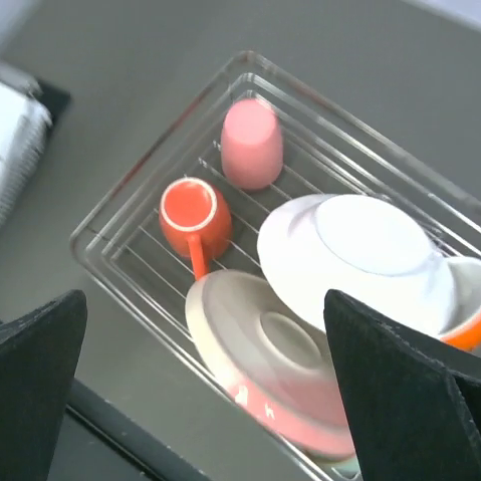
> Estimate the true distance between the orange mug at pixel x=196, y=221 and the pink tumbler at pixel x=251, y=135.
10.6 cm
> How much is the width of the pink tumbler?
6.9 cm
